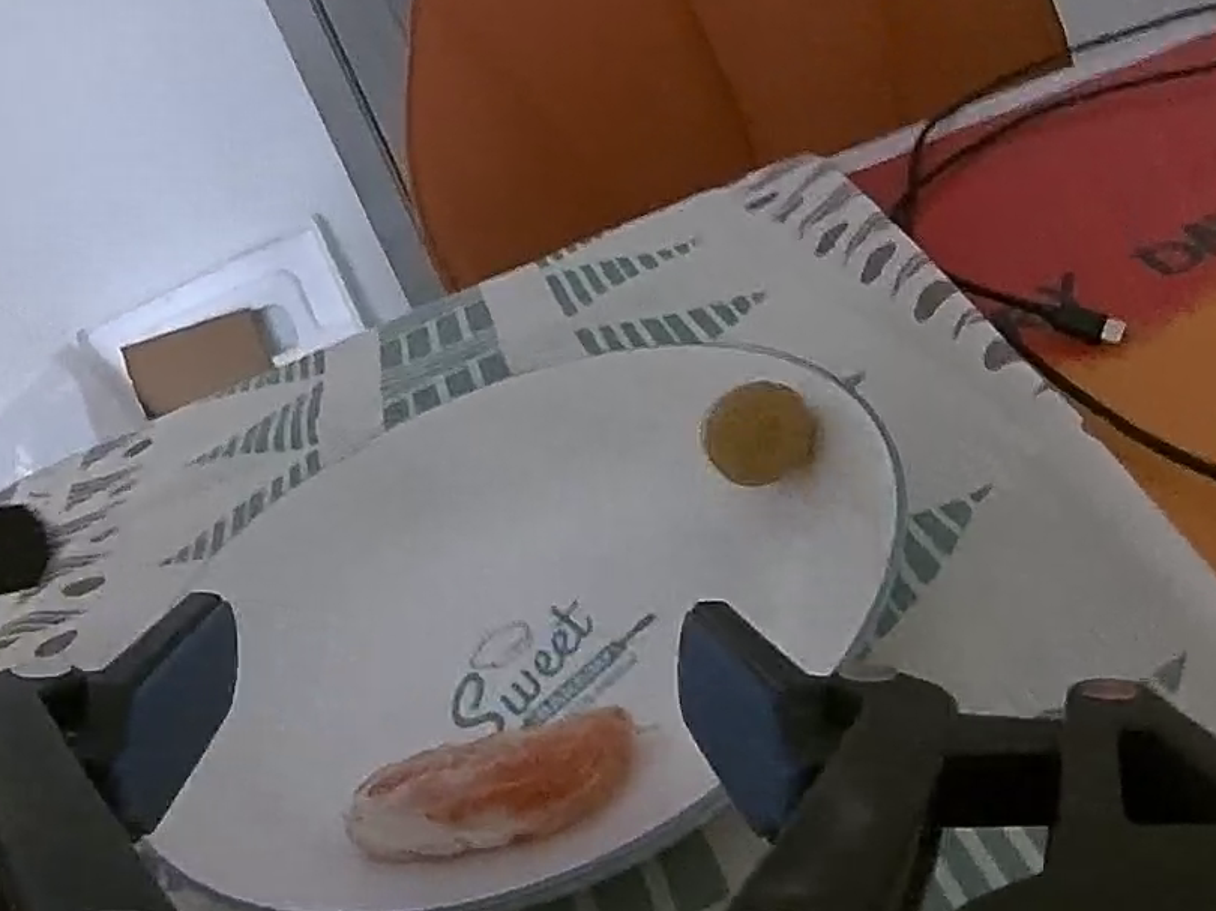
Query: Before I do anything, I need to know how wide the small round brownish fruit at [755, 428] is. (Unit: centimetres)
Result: roughly 3.1 centimetres
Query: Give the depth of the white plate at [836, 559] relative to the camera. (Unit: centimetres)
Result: 23.0 centimetres or so.
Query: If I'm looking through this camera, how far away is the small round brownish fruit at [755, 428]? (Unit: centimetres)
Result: About 27.3 centimetres.
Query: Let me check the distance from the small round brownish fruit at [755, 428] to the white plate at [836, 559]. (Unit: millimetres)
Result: Roughly 51 millimetres.
